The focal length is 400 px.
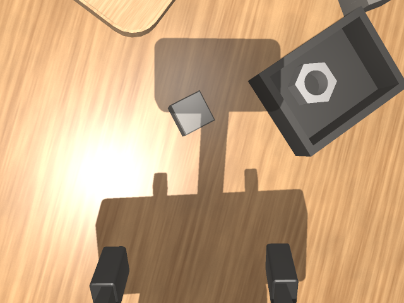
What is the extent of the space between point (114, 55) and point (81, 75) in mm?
36

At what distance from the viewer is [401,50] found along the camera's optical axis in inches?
16.84

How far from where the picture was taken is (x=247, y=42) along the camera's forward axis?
15.82 inches

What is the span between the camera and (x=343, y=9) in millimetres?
414

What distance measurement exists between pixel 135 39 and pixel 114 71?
37 millimetres

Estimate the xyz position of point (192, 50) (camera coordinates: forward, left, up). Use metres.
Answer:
(0.394, 0.009, 0.099)

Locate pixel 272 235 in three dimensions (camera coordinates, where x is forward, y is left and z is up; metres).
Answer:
(0.407, -0.073, -0.086)

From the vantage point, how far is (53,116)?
0.38 meters

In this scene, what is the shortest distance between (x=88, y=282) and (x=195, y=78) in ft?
0.72

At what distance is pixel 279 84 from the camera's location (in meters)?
0.40

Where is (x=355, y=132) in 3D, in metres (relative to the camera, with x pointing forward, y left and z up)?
(0.420, -0.164, 0.021)

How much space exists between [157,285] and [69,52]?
0.24 meters

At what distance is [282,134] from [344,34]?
0.414ft

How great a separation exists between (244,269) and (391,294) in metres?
0.17

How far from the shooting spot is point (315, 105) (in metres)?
0.41

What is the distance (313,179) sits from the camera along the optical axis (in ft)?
1.36

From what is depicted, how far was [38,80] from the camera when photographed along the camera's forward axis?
373mm

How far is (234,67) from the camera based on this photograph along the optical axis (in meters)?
0.40
